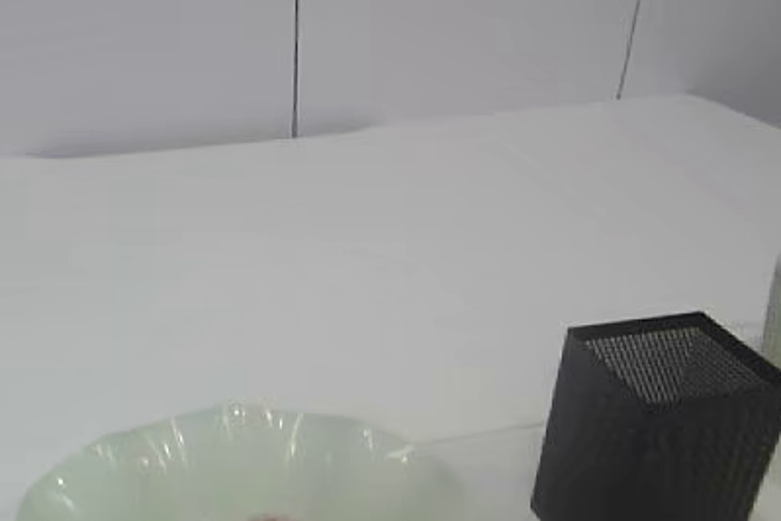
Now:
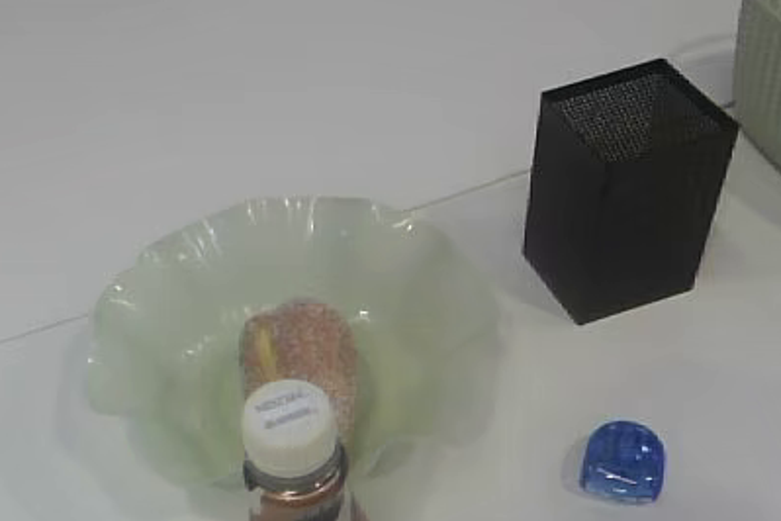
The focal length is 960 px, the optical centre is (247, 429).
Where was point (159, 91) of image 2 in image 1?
[148, 302]
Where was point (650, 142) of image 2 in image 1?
[685, 397]
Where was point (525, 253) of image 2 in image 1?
[535, 508]
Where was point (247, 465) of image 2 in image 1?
out of view
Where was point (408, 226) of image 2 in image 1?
[402, 458]
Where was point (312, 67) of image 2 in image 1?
[310, 301]
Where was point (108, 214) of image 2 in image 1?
[69, 410]
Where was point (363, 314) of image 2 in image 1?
out of view
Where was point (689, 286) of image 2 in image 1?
out of view
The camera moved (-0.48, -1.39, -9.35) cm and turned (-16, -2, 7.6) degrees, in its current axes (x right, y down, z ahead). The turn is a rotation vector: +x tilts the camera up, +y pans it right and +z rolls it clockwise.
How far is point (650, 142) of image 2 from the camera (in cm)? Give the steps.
Match in image 1: (685, 397)
Lens distortion: small
Corrected for the turn = (685, 397) rotated by (16, 2, -7.6) degrees = (727, 50)
Parallax in y = 50 - 142 = -92 px
Pixels from centre = 50 - 429 = -379 px
Depth = (focal length * move down - pixels from centre * move ahead) / parallax = (960 * (-1.39) - (-379) * (-9.35)) / (-92) = (-1334.4 - 3543.65) / (-92) = -4878.05 / (-92) = 53.0 cm
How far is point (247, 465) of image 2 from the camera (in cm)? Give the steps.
Match in image 1: out of view, so can't triangulate
Estimated depth ~ 33.3 cm
